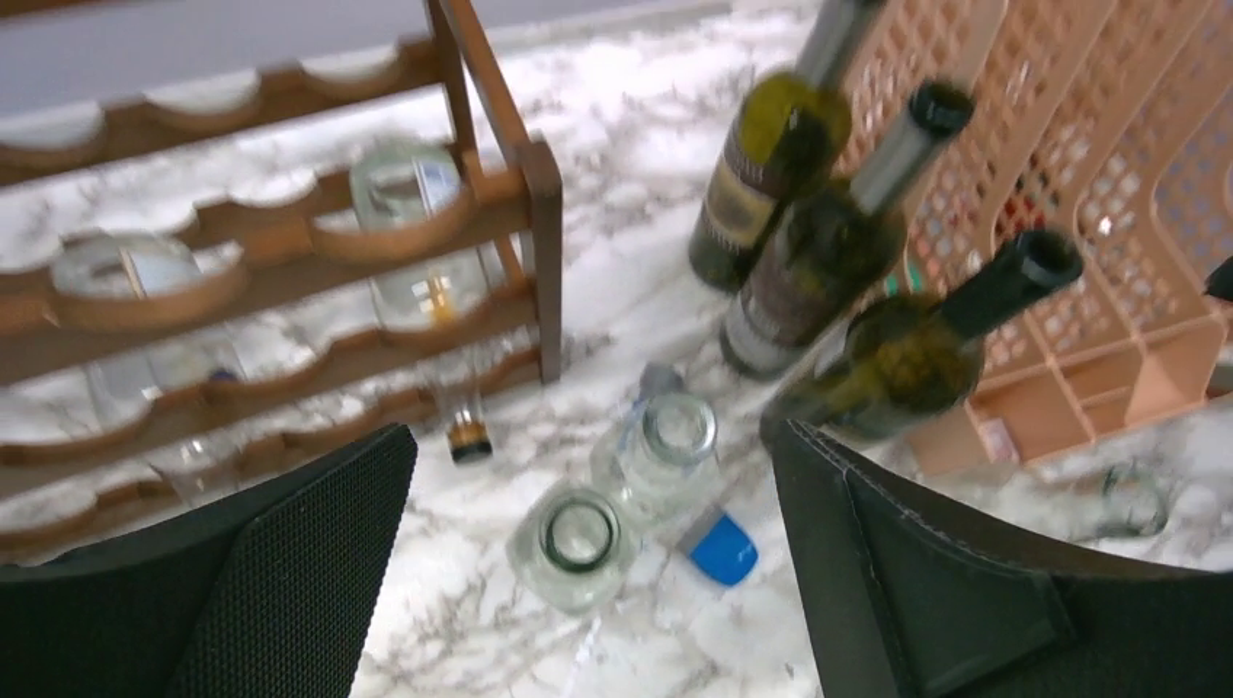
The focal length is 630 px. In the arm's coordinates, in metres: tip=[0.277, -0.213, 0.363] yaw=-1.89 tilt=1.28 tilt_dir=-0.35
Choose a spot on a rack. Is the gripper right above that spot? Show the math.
Rack: pixel (61, 330)
Spot straight below the gripper: (577, 503)
Error right in the image: about -0.199 m
Error up in the image: about 0.064 m
Image right, in the arm's axes = (cos(yaw), sin(yaw)) = (cos(-1.89), sin(-1.89)) = (-0.314, -0.949)
Image up, in the arm's axes = (-sin(yaw), cos(yaw)) = (0.949, -0.314)
Move = error right * image right + error up * image up = -0.199 * (-0.314, -0.949) + 0.064 * (0.949, -0.314) = (0.123, 0.169) m
Goal = tip + move = (0.277, -0.213) + (0.123, 0.169) = (0.400, -0.044) m
Distance to move = sqrt(0.123^2 + 0.169^2) = 0.209 m
Lined up (within 0.02 m)? 0.209 >= 0.02, so no
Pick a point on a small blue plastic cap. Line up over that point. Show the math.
Small blue plastic cap: pixel (726, 553)
Spot straight below the gripper: (577, 503)
Error right in the image: about 0.118 m
Error up in the image: about 0.007 m (as if seen from straight overhead; perspective puts the point's pixel below the landing spot)
Image right, in the arm's axes = (cos(yaw), sin(yaw)) = (cos(-1.89), sin(-1.89)) = (-0.314, -0.949)
Image up, in the arm's axes = (-sin(yaw), cos(yaw)) = (0.949, -0.314)
Move = error right * image right + error up * image up = 0.118 * (-0.314, -0.949) + 0.007 * (0.949, -0.314) = (-0.030, -0.114) m
Goal = tip + move = (0.277, -0.213) + (-0.030, -0.114) = (0.247, -0.327) m
Distance to move = sqrt((-0.030)^2 + (-0.114)^2) = 0.118 m
Lined up to begin with (within 0.02 m)? 0.118 >= 0.02, so no
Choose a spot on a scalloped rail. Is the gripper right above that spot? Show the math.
Scalloped rail: pixel (134, 500)
Spot straight below the gripper: (577, 503)
Error right in the image: about -0.290 m
Error up in the image: about 0.038 m
Image right, in the arm's axes = (cos(yaw), sin(yaw)) = (cos(-1.89), sin(-1.89)) = (-0.314, -0.949)
Image up, in the arm's axes = (-sin(yaw), cos(yaw)) = (0.949, -0.314)
Move = error right * image right + error up * image up = -0.290 * (-0.314, -0.949) + 0.038 * (0.949, -0.314) = (0.127, 0.263) m
Goal = tip + move = (0.277, -0.213) + (0.127, 0.263) = (0.404, 0.050) m
Distance to move = sqrt(0.127^2 + 0.263^2) = 0.292 m
Lined up (within 0.02 m)? 0.292 >= 0.02, so no
